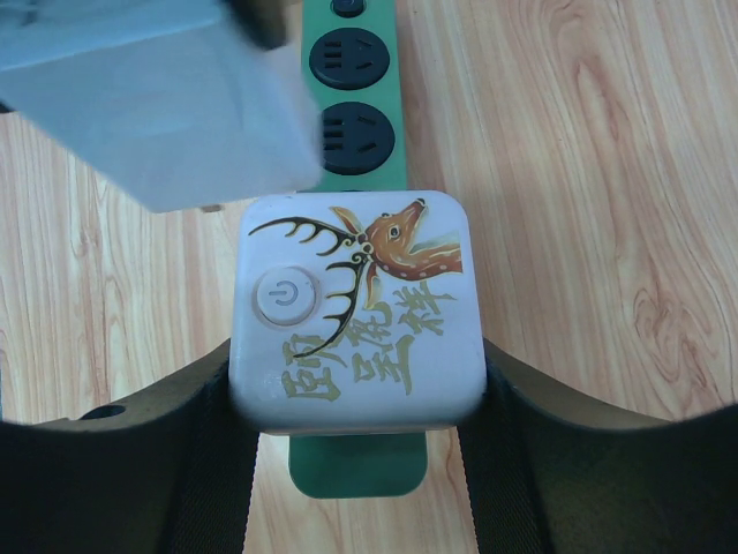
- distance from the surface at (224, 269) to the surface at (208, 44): 18.4 cm
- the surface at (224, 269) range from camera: 25.0 cm
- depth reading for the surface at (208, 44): 7.7 cm
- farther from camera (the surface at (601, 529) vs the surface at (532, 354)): the surface at (532, 354)
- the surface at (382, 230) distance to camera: 10.3 cm
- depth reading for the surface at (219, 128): 9.8 cm
